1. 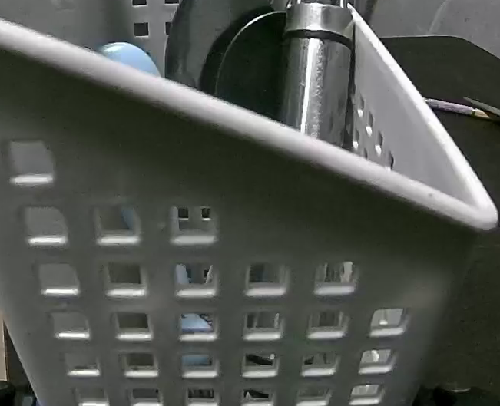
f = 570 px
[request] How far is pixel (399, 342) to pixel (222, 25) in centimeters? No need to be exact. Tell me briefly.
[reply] Estimated: 10 centimetres.
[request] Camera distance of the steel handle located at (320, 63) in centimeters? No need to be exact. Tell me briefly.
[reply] Around 15 centimetres.
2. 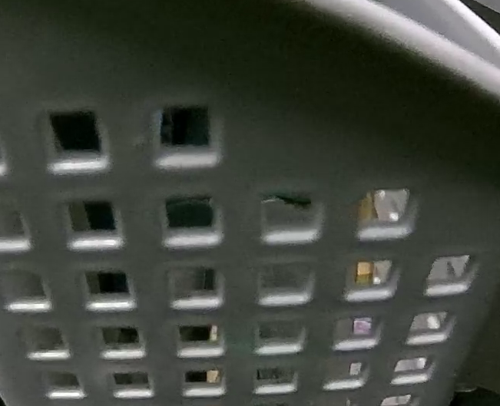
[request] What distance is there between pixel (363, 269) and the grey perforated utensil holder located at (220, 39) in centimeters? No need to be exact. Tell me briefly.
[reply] About 3 centimetres.
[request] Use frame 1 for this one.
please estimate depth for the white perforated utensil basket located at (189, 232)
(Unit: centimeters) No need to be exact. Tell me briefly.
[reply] Looks like 8 centimetres.
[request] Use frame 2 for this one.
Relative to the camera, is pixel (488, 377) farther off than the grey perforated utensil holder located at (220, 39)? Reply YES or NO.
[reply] YES
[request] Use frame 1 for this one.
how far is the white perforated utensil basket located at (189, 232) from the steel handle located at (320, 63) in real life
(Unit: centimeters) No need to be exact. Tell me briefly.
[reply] It's about 8 centimetres.
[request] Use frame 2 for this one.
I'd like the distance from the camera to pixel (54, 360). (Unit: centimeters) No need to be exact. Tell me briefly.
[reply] 7 centimetres from the camera.
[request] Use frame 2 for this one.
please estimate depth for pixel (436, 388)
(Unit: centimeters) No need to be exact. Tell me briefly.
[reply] Depth: 8 centimetres.
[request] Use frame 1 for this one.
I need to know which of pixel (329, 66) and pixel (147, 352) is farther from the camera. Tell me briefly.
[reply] Pixel (329, 66).
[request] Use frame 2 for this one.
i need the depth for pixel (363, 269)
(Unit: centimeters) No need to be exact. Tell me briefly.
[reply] Estimated at 6 centimetres.
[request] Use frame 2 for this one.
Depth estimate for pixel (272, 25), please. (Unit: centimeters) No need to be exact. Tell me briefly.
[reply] Estimated at 4 centimetres.
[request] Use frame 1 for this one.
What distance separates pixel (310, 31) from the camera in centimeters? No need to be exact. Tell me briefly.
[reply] Approximately 15 centimetres.
